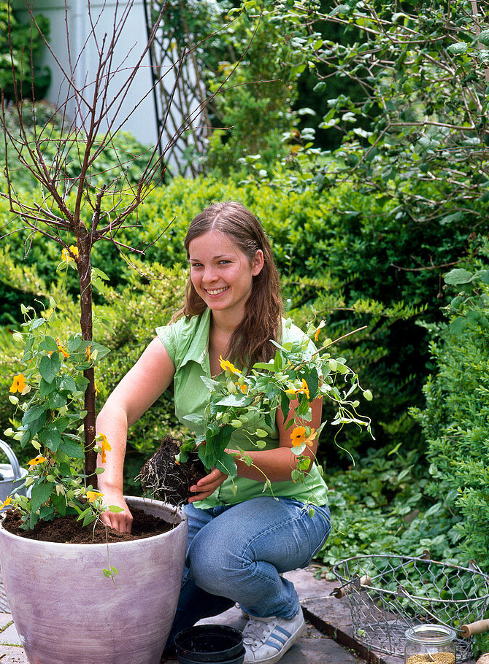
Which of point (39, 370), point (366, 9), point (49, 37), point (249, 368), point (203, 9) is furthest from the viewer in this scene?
point (49, 37)

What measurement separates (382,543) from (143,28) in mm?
7388

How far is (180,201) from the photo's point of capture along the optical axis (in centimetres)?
456

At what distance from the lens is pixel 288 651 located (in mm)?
2500

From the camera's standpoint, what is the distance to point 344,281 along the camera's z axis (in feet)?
12.3

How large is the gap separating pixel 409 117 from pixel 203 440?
1.97 meters

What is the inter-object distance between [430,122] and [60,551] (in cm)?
232

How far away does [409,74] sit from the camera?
3.46 metres

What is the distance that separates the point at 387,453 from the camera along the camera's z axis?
3.71 meters

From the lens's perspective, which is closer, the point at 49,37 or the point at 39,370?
the point at 39,370

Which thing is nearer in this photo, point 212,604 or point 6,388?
point 212,604

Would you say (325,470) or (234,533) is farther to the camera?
(325,470)

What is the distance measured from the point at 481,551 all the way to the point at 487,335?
0.75 metres

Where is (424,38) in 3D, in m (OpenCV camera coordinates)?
(0.74, -1.21, 3.16)

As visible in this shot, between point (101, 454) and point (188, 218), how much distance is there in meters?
2.24

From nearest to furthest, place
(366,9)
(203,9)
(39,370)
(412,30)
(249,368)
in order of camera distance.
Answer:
(39,370) < (249,368) < (412,30) < (366,9) < (203,9)

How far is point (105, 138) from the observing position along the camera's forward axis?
206cm

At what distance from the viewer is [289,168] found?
5417 mm

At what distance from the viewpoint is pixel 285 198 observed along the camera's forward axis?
4034mm

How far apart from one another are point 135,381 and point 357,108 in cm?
177

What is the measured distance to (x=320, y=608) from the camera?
2.74 m

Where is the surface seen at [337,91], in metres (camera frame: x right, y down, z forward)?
(1.14, -2.93, 9.38)

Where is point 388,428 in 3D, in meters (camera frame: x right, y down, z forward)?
(0.70, 0.47, 3.73)
